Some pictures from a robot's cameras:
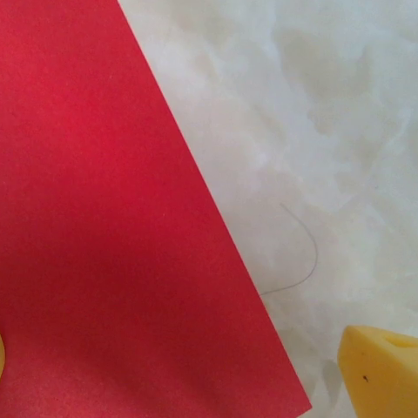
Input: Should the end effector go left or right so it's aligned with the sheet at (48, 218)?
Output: left
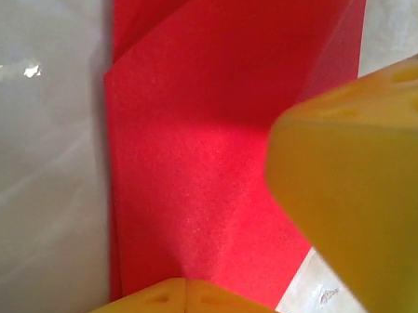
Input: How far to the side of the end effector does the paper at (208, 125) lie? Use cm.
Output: right by 0.5 cm
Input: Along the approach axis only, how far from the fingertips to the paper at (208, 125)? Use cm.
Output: around 1.4 cm
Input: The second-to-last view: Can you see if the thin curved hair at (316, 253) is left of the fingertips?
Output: no
